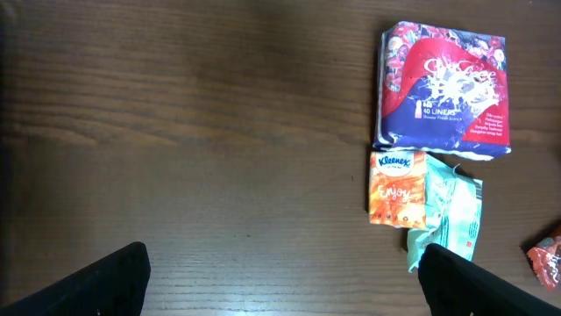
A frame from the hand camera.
Test item: indicate whether the glossy orange packet at pixel [398, 167] is located left or right of the gripper. Tell me briefly.

The glossy orange packet at pixel [398, 167]? right.

Q: how far are the fingertips from the purple liner pack? Tell me briefly.

approx 9.7 in

In this image, how far are the gripper's fingertips from the teal packet at pixel [454, 191]? Tell me briefly.

About 10.2 in from the teal packet at pixel [454, 191].

How far should I advance the hand so its fingertips are level with the glossy orange packet at pixel [398, 167]? Tell me briefly.

7.0 in from the fingertips.

